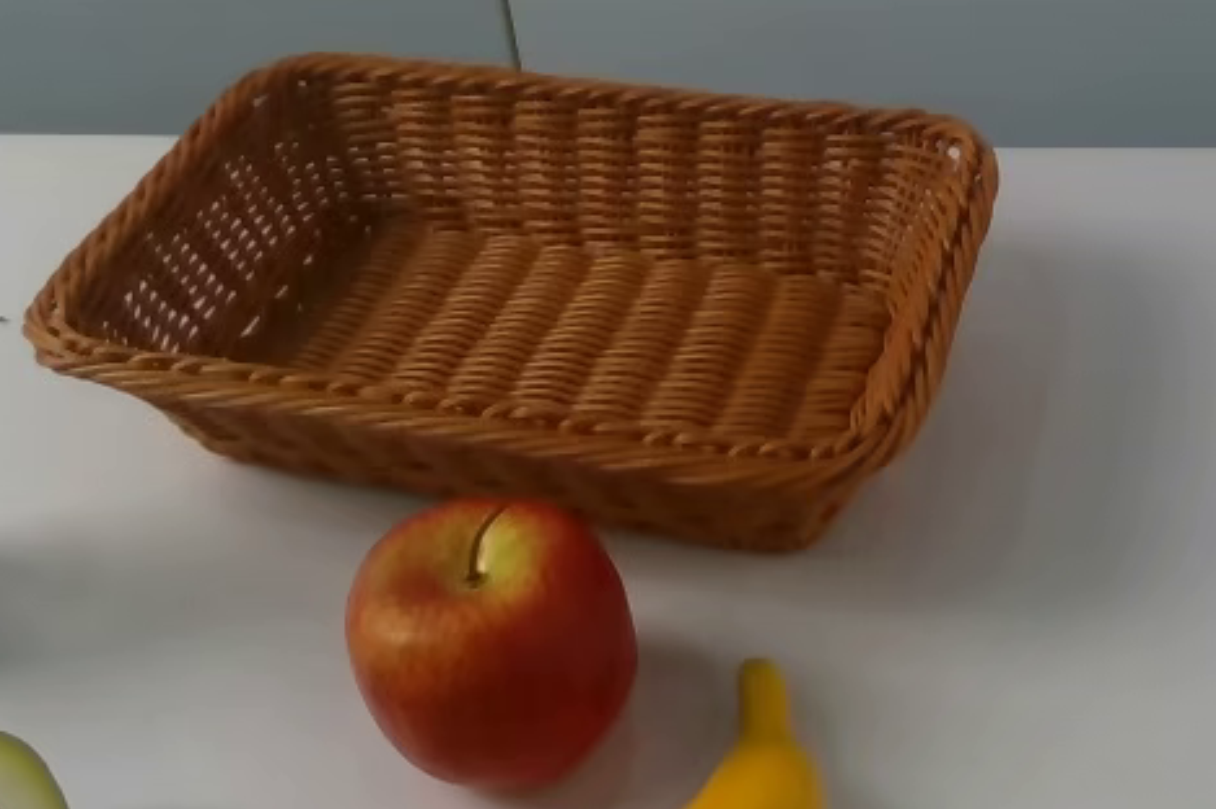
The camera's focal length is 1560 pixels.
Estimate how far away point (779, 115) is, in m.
0.556
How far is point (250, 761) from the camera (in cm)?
46.3
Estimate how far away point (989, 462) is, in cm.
52.5
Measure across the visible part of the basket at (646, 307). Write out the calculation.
True span ≈ 28.7 cm
Edge pixels: (73, 252), (947, 342)
Apparent span = √((947 − 73)² + (342 − 252)²) = 879 px
